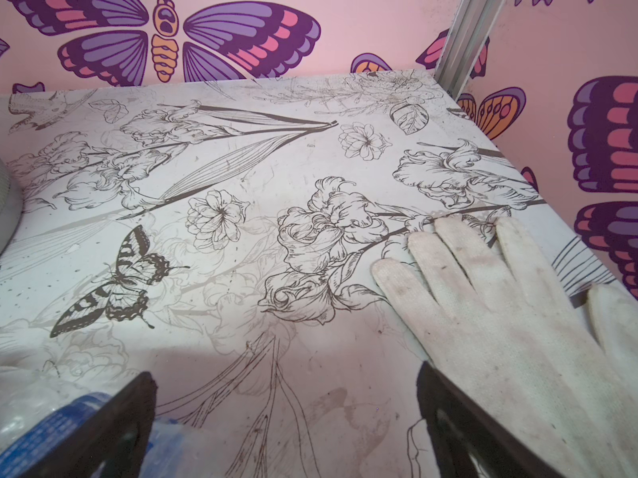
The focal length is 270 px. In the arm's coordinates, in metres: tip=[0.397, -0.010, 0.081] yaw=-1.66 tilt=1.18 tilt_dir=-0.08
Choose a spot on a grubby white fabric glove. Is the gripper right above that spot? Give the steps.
Grubby white fabric glove: pixel (581, 399)
Going straight down, the gripper lands at: (290, 422)
Gap right in the image ≈ 0.163 m
Gap up in the image ≈ 0.011 m
Image right, in the arm's axes = (cos(yaw), sin(yaw)) = (cos(-1.66), sin(-1.66)) = (-0.089, -0.996)
Image up, in the arm's axes = (-sin(yaw), cos(yaw)) = (0.996, -0.089)
Move = gap right × image right + gap up × image up = 0.163 × (-0.089, -0.996) + 0.011 × (0.996, -0.089) = (-0.004, -0.163) m
New position = tip + move = (0.397, -0.010) + (-0.004, -0.163) = (0.393, -0.173) m
Length of the move = √((-0.004)² + (-0.163)²) = 0.163 m
Lined up (within 0.02 m)? 0.163 ≥ 0.02, so no
